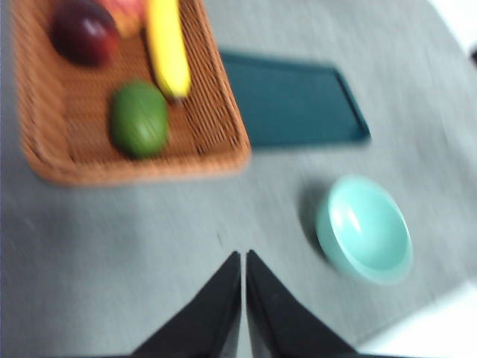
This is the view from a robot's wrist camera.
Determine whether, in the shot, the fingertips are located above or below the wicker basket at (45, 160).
Below.

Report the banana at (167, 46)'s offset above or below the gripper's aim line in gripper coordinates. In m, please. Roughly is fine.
Up: 0.08m.

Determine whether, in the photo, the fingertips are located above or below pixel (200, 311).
Above.

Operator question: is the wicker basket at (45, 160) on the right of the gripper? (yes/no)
No.

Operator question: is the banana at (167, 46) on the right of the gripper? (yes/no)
No.

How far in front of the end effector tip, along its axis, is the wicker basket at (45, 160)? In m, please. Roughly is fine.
~0.14m.

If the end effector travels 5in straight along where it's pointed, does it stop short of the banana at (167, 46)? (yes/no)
Yes.

